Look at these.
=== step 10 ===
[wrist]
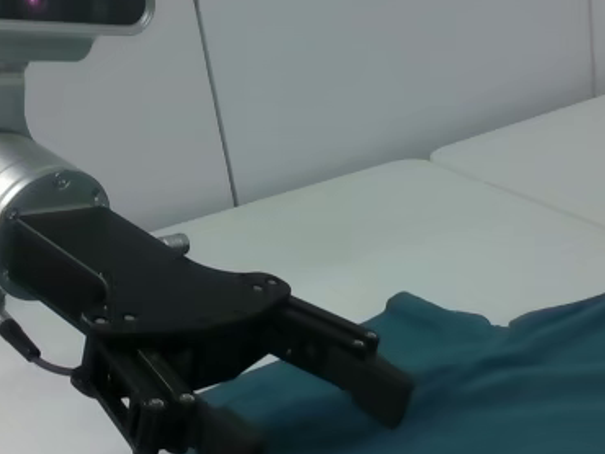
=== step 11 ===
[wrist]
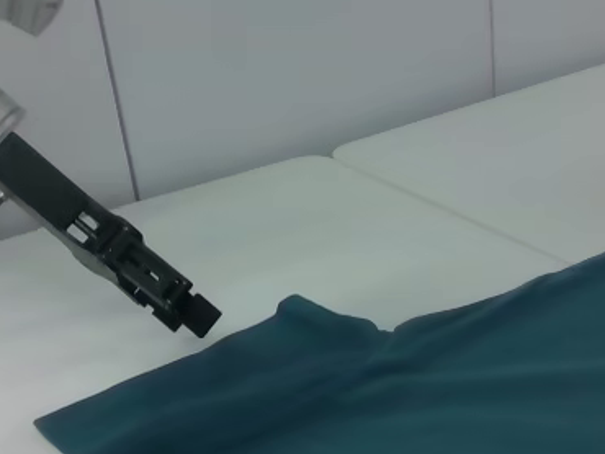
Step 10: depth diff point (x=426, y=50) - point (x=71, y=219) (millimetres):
609
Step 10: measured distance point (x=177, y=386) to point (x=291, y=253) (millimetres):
485
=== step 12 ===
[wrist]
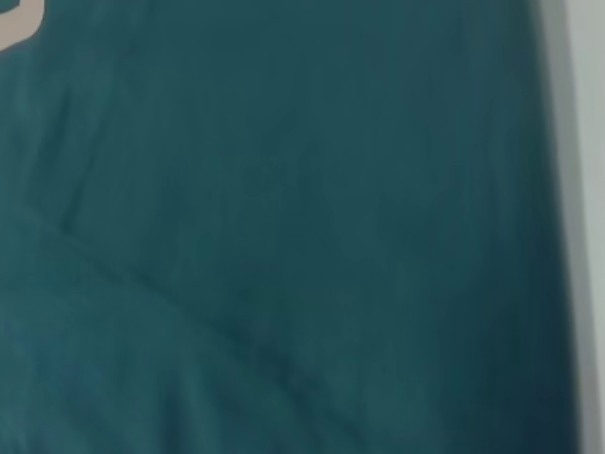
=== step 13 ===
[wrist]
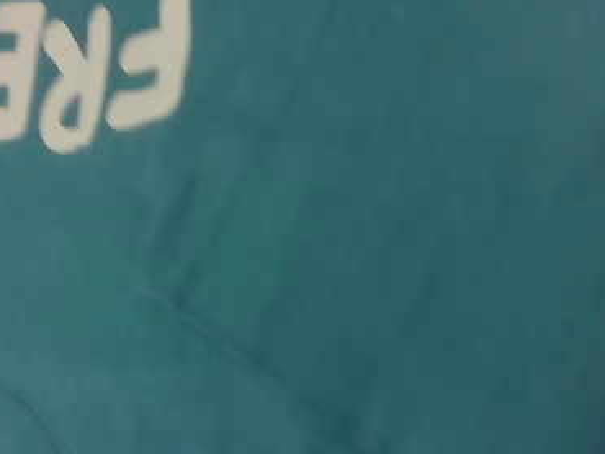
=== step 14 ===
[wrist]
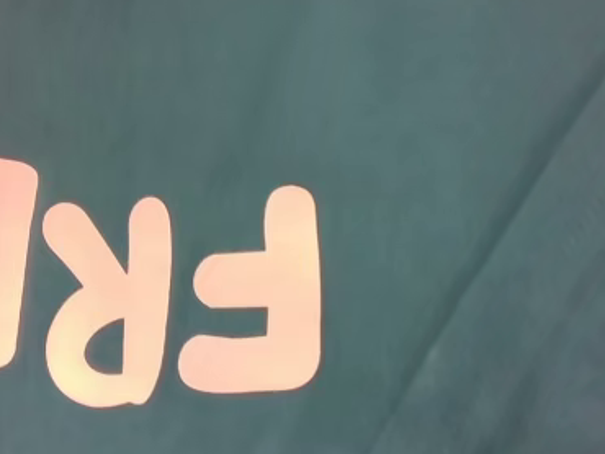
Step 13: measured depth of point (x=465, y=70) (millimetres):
258
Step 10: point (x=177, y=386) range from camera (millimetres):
349
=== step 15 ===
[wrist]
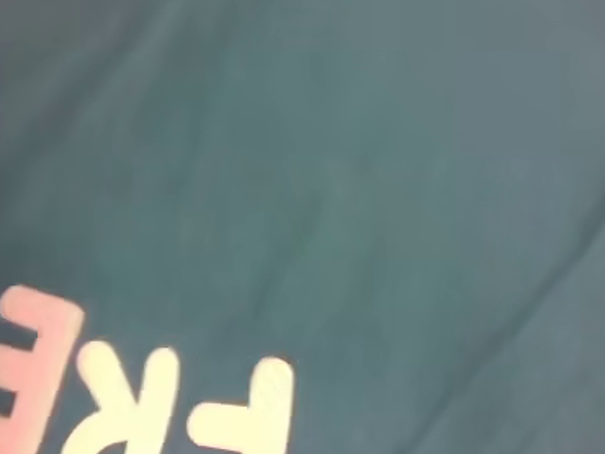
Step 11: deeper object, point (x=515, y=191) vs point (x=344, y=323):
point (x=515, y=191)
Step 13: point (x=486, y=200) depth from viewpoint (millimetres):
248
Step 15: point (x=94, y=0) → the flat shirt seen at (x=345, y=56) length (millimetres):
100
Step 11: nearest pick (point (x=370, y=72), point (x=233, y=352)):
point (x=233, y=352)
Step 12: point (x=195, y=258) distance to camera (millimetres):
269
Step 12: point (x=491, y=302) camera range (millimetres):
224
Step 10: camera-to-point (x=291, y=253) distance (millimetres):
831
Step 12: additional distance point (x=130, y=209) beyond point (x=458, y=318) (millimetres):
56
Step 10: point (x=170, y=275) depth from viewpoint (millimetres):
402
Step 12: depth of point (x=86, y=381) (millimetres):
289
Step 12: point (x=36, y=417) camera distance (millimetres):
299
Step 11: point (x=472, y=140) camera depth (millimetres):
980
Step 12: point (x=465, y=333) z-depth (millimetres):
226
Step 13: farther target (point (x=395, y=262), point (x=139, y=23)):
point (x=139, y=23)
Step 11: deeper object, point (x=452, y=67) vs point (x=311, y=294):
point (x=452, y=67)
